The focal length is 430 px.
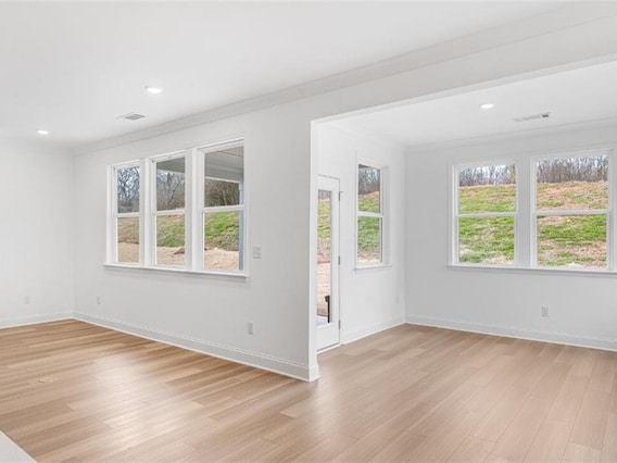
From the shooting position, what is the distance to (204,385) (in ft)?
12.5

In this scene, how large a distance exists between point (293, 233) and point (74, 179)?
4.63m

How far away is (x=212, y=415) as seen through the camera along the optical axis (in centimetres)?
316

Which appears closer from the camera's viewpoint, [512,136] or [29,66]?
[29,66]

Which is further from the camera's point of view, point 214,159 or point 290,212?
point 214,159

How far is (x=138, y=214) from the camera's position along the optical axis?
5898 millimetres

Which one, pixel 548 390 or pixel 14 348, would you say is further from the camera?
pixel 14 348

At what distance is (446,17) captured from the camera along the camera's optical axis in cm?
268

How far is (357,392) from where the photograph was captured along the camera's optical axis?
12.0 ft

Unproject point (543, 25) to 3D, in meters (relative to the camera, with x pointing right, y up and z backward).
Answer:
(1.48, 1.29, -2.68)

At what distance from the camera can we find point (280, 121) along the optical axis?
13.7 feet

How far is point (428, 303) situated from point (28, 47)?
5.61 m

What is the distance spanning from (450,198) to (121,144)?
4718 mm

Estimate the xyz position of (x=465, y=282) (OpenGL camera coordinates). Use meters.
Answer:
(2.24, -0.72, -6.08)

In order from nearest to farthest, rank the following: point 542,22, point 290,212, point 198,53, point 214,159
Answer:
point 542,22 < point 198,53 < point 290,212 < point 214,159

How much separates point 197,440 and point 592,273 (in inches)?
188

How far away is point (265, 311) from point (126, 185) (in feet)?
10.6

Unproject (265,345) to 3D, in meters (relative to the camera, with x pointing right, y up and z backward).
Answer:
(-0.43, -1.13, -4.28)

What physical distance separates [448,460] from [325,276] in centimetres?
281

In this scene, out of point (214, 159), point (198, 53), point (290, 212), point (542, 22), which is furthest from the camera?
point (214, 159)

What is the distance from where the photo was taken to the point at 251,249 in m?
4.43

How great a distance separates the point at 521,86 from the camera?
3882 millimetres

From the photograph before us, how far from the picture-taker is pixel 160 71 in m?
3.57
